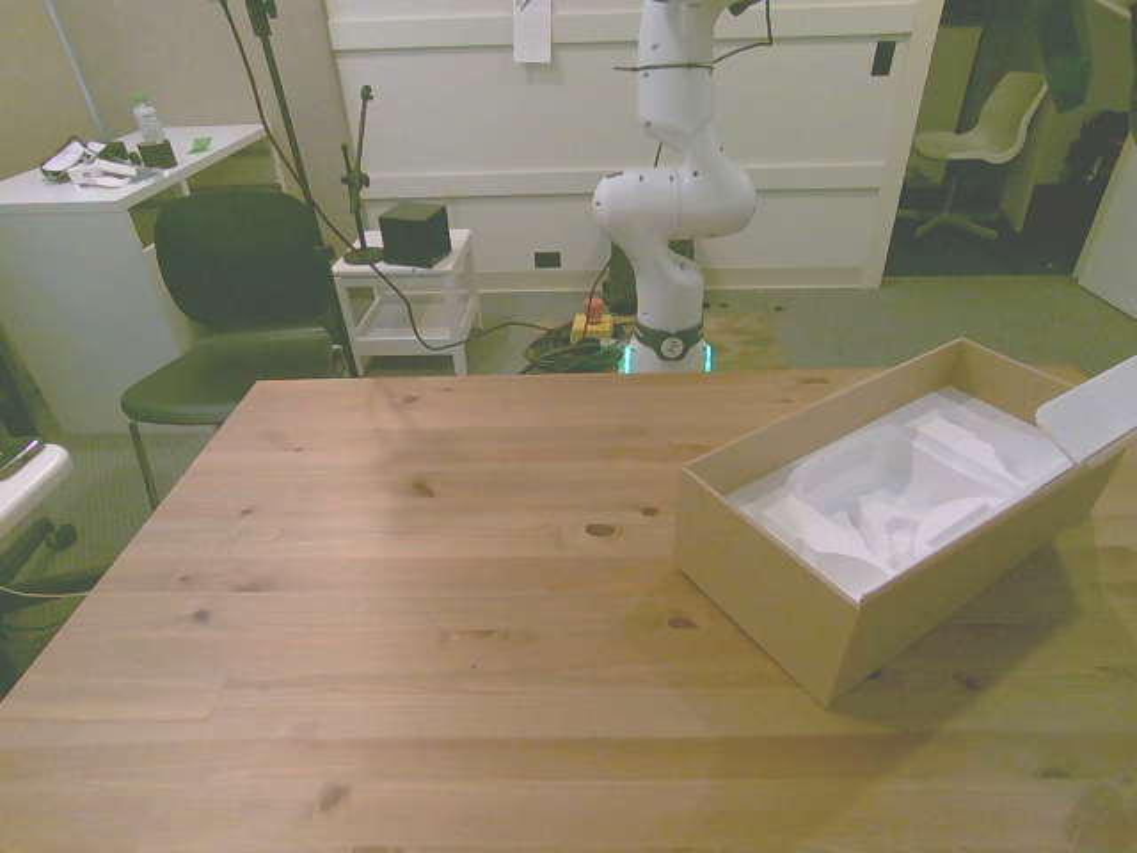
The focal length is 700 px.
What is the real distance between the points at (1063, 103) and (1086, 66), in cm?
2.2
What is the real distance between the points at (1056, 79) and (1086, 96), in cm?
2.5
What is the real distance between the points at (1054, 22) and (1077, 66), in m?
0.035
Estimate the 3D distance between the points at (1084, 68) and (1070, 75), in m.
0.008
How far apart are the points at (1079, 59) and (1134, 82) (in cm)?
9.5
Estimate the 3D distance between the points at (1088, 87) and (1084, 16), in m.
0.045
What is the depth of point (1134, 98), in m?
0.488
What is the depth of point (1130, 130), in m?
0.488
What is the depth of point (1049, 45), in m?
0.450
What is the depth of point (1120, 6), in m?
0.492
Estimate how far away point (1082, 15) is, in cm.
43.6
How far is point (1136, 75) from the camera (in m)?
0.487
